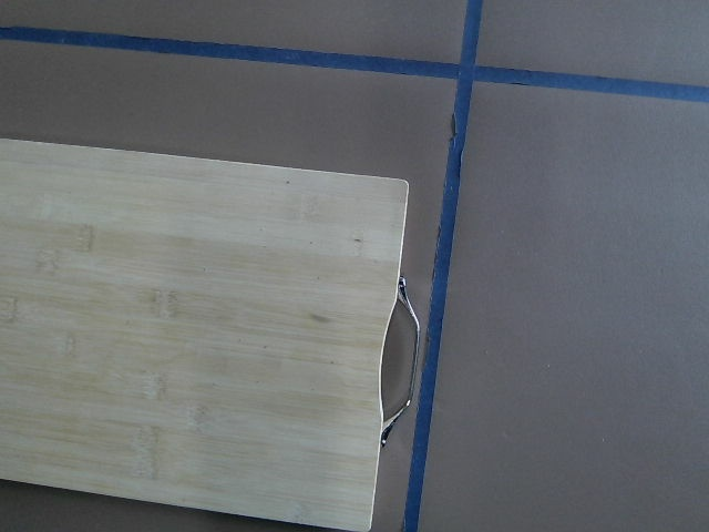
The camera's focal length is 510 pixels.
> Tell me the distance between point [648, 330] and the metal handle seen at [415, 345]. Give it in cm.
15.9 cm or so.
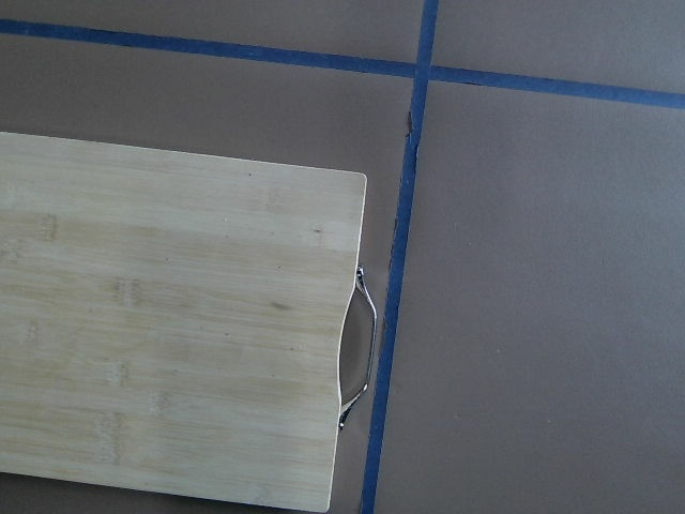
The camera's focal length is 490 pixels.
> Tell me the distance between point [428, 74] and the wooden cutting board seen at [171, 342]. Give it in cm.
26.6 cm or so.
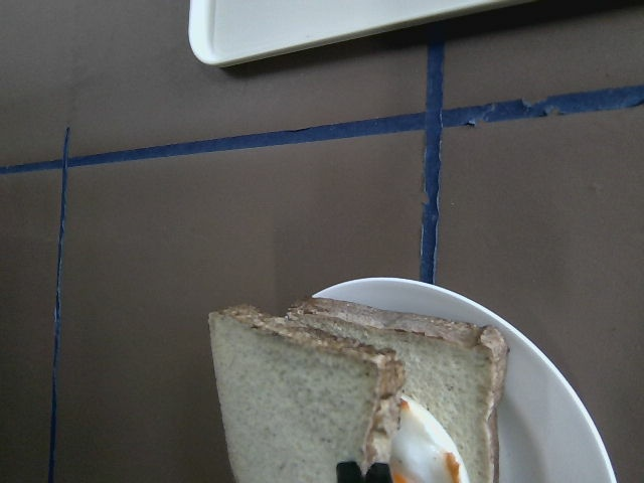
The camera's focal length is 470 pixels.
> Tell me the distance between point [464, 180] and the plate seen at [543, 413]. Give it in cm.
12.0 cm or so.
